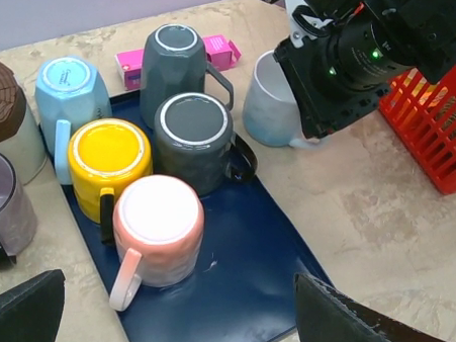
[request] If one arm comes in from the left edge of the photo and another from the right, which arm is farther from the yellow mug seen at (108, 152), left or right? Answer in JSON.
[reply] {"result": "right"}
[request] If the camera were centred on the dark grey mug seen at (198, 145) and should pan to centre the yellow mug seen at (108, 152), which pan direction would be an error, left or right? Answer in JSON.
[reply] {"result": "right"}
